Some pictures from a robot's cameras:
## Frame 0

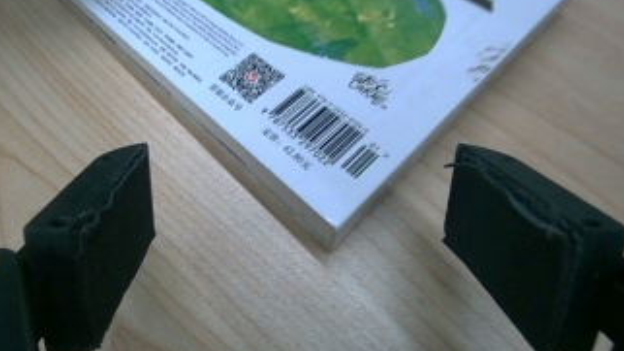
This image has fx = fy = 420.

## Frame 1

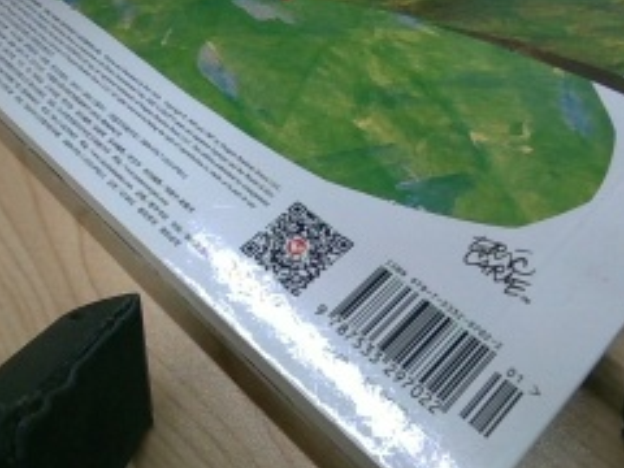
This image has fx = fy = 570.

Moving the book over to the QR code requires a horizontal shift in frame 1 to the left.
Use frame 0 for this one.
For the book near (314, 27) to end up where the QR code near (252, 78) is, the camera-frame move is 0.8 inches left, 0.7 inches down and 0.4 inches back.
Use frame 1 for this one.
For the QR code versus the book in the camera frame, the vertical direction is down.
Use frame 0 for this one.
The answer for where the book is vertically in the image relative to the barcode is up.
